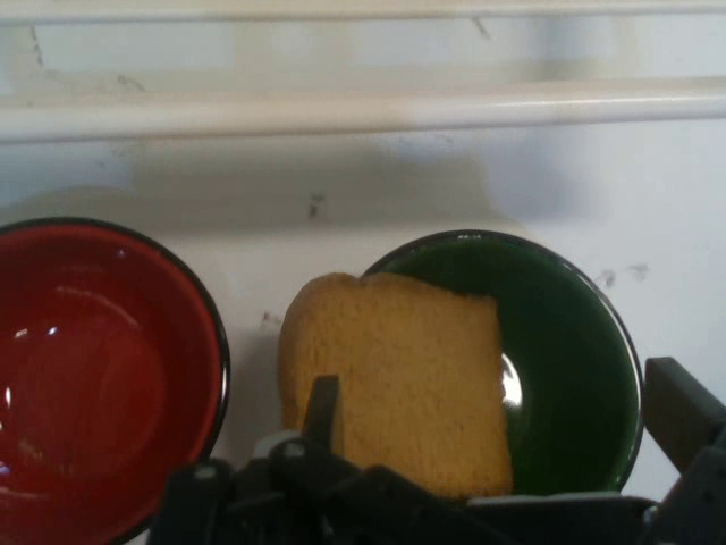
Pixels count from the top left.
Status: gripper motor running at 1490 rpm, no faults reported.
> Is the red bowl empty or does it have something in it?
It looks empty.
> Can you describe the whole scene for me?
A red bowl and a green bowl, both with dark rims, sit on a whitish surface with some dark marks. A brown item that looks like a slice of bread lies partly over the green bowl, with dark gripper parts in front. Pale horizontal bars run across the top of the view.
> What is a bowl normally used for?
It is normally used to hold or serve food.
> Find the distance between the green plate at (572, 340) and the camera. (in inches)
14.1
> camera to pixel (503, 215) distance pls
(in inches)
16.4
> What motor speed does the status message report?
1490 rpm
